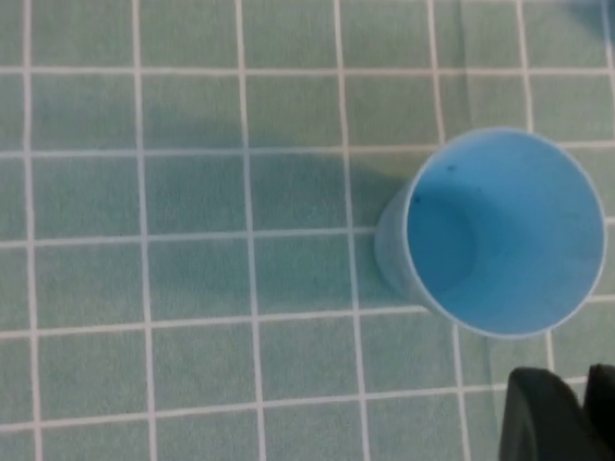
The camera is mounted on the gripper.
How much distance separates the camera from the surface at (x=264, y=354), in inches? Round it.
13 inches

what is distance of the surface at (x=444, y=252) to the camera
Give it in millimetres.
359 millimetres

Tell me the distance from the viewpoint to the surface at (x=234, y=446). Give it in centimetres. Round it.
34 centimetres

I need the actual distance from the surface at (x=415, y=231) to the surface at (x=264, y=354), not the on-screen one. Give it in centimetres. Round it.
10 centimetres

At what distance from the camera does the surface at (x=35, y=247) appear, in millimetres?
334 millimetres

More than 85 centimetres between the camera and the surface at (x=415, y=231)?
no

